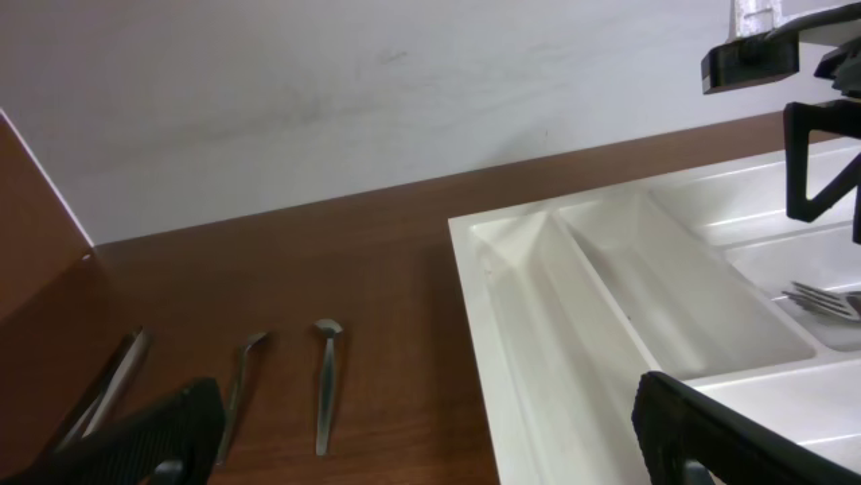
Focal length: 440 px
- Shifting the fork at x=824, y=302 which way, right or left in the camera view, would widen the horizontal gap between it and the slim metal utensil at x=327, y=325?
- Right.
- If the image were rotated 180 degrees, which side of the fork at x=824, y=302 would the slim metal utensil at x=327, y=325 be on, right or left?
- Right.
